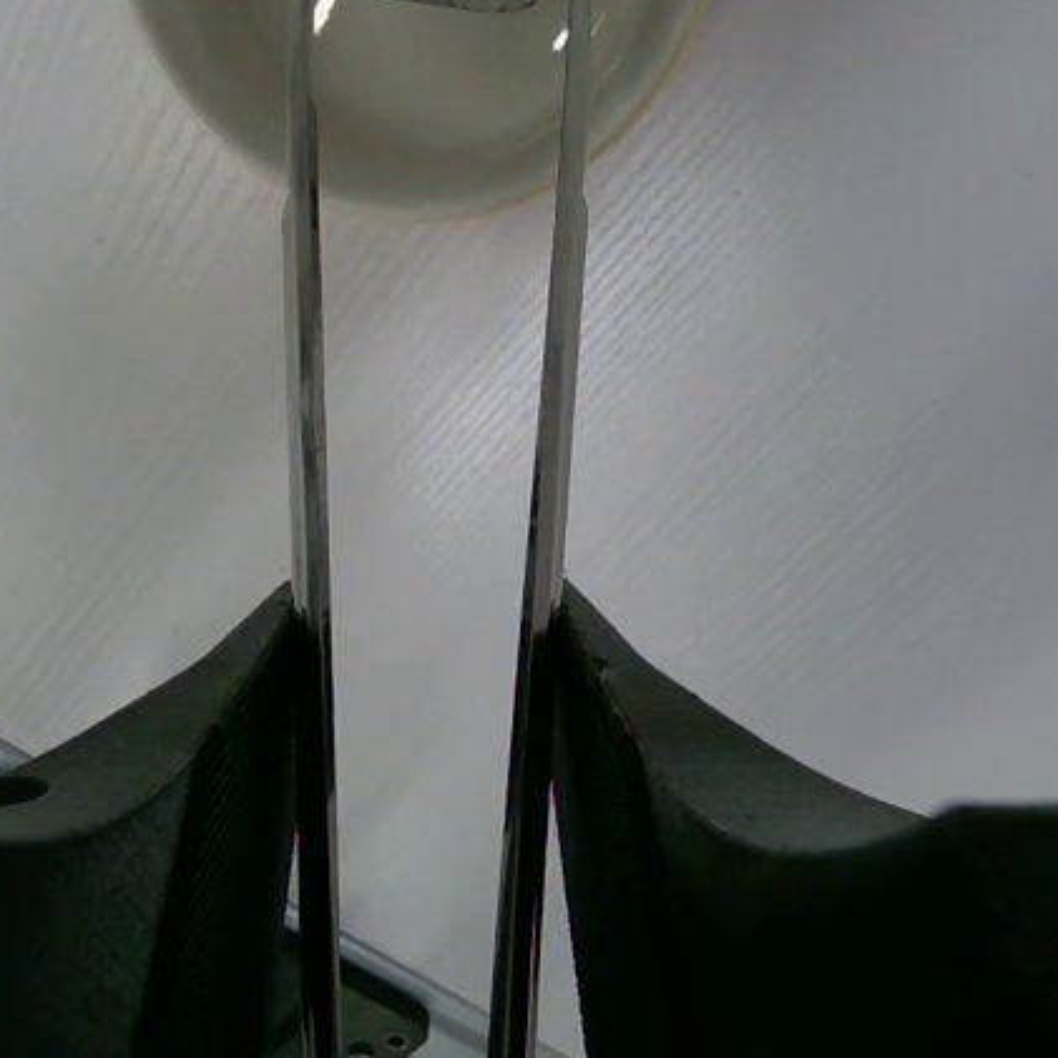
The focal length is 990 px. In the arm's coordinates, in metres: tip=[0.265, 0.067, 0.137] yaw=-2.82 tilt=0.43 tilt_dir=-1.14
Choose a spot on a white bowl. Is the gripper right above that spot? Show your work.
White bowl: at (652, 28)
Going straight down, the gripper lands at: (453, 337)
Gap right in the picture ≈ 0.038 m
Gap up in the picture ≈ 0.078 m
Picture right, in the arm's axes = (cos(yaw), sin(yaw)) = (cos(-2.82), sin(-2.82)) = (-0.949, -0.316)
Picture up, in the arm's axes = (-sin(yaw), cos(yaw)) = (0.316, -0.949)
Move = gap right × picture right + gap up × picture up = 0.038 × (-0.949, -0.316) + 0.078 × (0.316, -0.949) = (-0.011, -0.086) m
Target = tip + move = (0.265, 0.067) + (-0.011, -0.086) = (0.254, -0.019) m
Length of the move = √((-0.011)² + (-0.086)²) = 0.087 m
Lined up (within 0.02 m)? 0.087 ≥ 0.02, so no
